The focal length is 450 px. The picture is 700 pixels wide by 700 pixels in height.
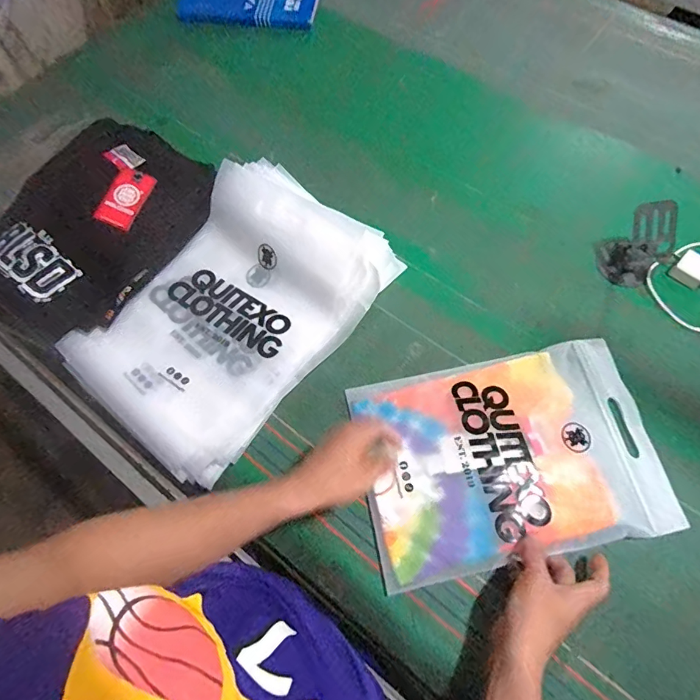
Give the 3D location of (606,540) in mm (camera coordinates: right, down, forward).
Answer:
(288, 214, 504)

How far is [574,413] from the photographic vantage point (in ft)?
1.835

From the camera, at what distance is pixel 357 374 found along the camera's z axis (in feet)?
2.070

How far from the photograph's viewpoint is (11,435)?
1.648 metres

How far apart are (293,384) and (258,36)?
0.806 m

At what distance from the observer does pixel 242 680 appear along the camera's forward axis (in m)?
0.342

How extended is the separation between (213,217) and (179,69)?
1.489ft

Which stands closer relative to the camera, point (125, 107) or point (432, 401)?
point (432, 401)

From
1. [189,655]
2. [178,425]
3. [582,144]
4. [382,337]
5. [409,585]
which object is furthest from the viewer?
[582,144]

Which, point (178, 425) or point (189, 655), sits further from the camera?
point (178, 425)

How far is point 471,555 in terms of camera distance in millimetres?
504

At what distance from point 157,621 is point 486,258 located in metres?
0.621

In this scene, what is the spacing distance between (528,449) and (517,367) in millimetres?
109

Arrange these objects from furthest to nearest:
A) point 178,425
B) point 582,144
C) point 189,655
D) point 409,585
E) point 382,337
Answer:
point 582,144
point 382,337
point 178,425
point 409,585
point 189,655

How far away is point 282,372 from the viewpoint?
59.1 centimetres

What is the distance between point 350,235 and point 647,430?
469 millimetres

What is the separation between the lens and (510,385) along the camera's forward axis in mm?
577

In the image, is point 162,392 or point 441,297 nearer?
point 162,392

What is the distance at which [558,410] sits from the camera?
562 mm

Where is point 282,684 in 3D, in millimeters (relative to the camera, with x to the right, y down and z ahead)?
(-53, 262, 351)

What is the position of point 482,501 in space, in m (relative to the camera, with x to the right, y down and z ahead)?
(0.153, 0.176, 0.520)

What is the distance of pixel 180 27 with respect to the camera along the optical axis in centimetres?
91.9

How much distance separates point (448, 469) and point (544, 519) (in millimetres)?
116
